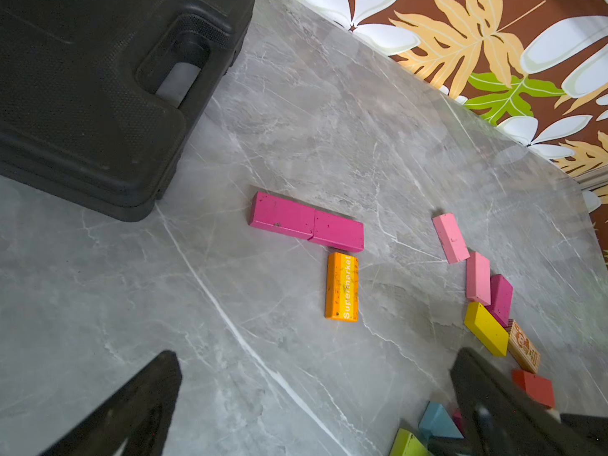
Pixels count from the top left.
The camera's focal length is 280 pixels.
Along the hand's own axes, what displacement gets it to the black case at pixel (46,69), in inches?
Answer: left by 6.1, up by 3.2, forward by 4.5
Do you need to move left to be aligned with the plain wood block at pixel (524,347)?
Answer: nope
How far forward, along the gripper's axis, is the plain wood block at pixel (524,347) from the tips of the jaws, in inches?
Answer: 7.4
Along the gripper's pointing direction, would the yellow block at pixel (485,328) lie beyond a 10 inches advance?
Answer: nope
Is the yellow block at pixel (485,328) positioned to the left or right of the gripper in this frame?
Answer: right
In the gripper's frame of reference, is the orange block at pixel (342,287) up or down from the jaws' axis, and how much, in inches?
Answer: down by 3.7
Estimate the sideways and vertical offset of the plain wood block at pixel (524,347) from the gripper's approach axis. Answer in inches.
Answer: right by 10.8, down by 9.0
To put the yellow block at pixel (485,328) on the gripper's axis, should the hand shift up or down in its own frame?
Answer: down
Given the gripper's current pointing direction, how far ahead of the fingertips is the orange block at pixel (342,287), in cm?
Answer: 14.3
